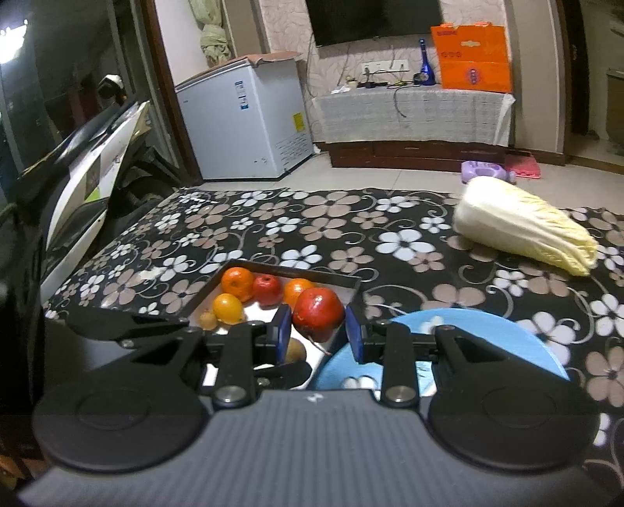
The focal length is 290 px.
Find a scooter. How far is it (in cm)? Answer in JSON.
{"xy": [90, 183], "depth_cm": 88.7}
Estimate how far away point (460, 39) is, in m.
1.11
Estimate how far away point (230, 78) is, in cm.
163.0
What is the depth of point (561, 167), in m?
1.43
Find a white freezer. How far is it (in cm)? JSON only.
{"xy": [250, 129], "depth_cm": 181.5}
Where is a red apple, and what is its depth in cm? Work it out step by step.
Pixel: (318, 314)
Edge pixels: (300, 333), (334, 291)
Size in the image = sqrt((334 - 300)^2 + (333 - 291)^2) = 54 px
Actual size ≈ 2.8 cm
Depth = focal length * actual size / size in the image = 290 * 2.8 / 54 = 15.0 cm
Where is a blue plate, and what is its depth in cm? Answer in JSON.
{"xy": [519, 343], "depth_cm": 18.7}
